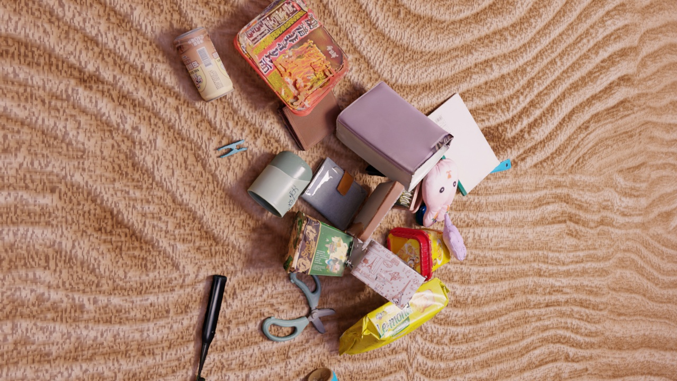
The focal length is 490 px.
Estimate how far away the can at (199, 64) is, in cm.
83.2
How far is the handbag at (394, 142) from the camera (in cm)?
97.7
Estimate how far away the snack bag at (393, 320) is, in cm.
104.9
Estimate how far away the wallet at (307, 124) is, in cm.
97.0
